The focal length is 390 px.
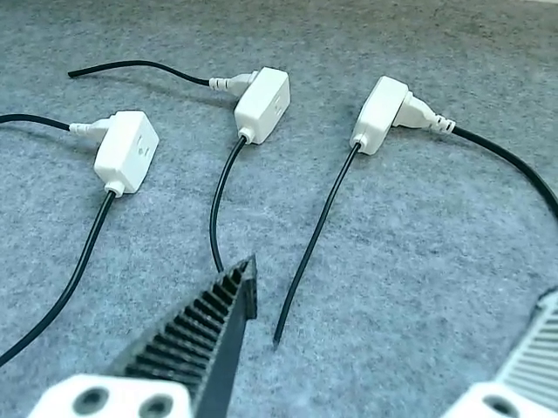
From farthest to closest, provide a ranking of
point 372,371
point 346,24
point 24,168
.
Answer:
point 346,24, point 24,168, point 372,371

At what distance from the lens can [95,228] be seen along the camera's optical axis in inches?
8.94

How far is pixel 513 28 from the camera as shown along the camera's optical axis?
339 mm

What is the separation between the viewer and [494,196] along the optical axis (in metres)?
0.24

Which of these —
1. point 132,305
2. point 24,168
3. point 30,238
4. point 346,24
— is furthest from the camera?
point 346,24

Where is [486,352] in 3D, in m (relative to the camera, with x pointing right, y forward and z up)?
(0.100, 0.190, -0.069)

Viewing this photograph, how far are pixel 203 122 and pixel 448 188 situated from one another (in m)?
0.17

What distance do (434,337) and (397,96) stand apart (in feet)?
0.49

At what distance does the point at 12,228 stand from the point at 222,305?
0.20 metres

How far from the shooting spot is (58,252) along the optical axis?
23.3cm

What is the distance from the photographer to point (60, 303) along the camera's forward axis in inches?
7.97

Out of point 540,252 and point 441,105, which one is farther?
point 441,105

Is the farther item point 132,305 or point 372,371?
point 132,305

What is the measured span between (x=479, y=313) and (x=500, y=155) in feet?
0.37

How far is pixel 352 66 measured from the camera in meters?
0.32

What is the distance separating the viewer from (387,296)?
20.8 centimetres

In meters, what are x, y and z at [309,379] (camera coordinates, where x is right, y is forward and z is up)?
(0.015, 0.187, -0.081)

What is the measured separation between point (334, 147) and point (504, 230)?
4.50 inches

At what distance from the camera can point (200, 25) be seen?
361 mm

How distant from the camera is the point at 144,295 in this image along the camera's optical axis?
21.4 cm

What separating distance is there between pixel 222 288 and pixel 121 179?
0.512ft

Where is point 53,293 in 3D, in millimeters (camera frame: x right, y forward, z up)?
(-124, 218, -47)

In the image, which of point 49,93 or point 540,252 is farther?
point 49,93
